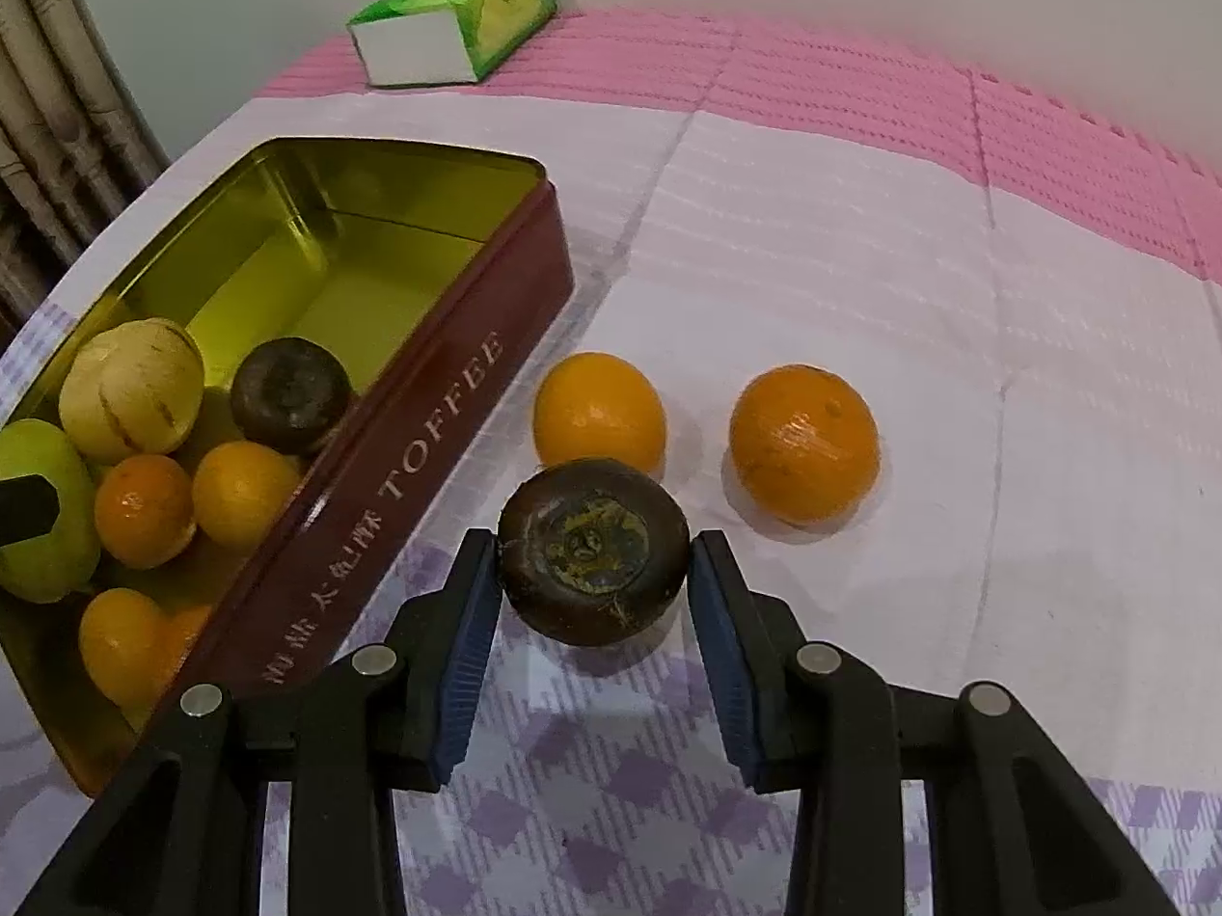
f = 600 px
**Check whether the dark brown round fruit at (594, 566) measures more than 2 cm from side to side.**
Yes.

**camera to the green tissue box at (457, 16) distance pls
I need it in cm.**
30.5

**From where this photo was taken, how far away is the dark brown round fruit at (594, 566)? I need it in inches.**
4.2

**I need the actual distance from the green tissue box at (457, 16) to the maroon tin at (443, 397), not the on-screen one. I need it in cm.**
27.5

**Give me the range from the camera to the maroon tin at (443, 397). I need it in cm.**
16.3

